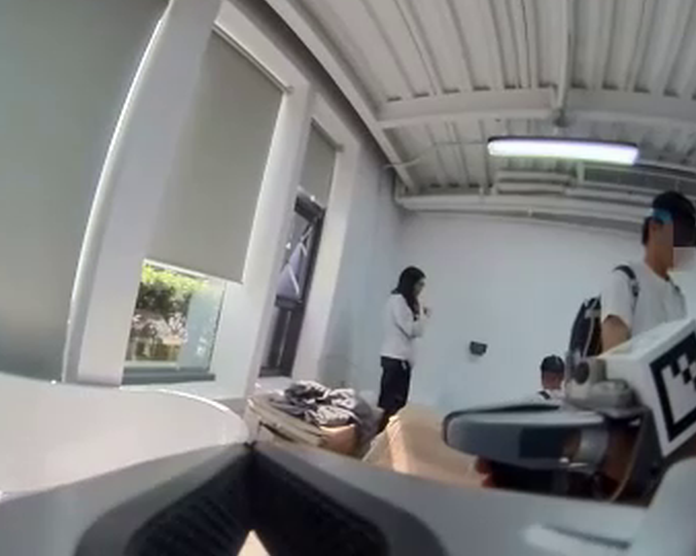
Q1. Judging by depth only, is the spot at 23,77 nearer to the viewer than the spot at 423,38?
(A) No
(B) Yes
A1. B

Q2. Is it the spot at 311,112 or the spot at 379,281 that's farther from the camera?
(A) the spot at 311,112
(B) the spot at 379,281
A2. B

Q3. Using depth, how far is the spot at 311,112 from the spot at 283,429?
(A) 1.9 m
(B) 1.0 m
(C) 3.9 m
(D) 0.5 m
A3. A

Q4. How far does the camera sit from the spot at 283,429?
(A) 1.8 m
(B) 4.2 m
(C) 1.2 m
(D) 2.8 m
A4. C

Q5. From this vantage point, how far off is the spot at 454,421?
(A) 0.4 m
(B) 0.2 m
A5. B

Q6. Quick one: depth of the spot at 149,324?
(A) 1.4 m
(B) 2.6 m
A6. A

